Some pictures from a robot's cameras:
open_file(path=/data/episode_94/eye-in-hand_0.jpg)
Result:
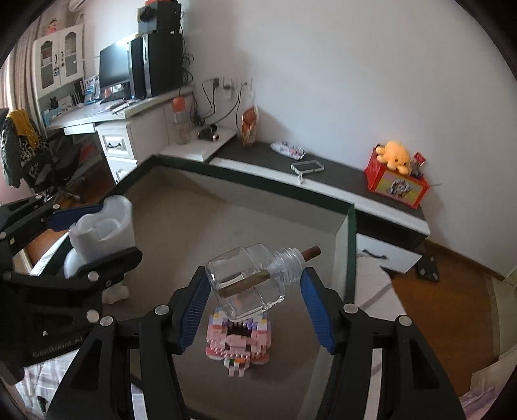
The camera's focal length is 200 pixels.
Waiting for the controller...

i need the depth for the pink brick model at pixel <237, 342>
Roughly 12.8 centimetres

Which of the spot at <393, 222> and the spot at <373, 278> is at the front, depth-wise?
The spot at <373, 278>

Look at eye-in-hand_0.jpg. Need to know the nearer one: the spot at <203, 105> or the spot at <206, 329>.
The spot at <206, 329>

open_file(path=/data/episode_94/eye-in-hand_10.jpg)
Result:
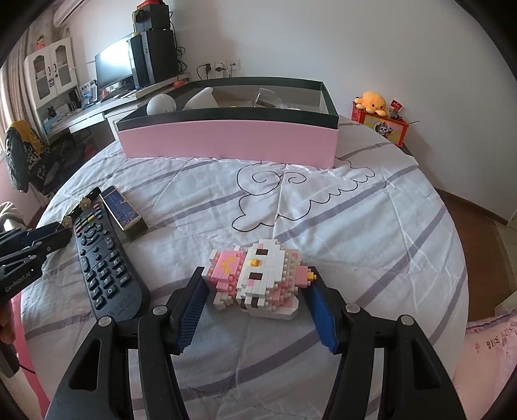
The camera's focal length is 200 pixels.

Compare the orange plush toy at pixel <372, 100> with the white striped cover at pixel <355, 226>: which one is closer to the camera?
The white striped cover

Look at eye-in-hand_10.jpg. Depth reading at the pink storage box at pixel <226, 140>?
Roughly 19.3 centimetres

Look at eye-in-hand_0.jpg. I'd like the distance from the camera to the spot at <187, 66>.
Roughly 86.9 centimetres

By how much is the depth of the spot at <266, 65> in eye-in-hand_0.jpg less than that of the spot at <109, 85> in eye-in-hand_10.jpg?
17.7 centimetres

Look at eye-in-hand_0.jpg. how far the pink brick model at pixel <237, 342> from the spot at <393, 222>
Roughly 88.5 centimetres

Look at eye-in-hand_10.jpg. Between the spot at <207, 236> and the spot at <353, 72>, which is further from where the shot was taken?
The spot at <353, 72>

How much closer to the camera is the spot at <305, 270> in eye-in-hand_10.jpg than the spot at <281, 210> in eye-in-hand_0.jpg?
13.9 centimetres

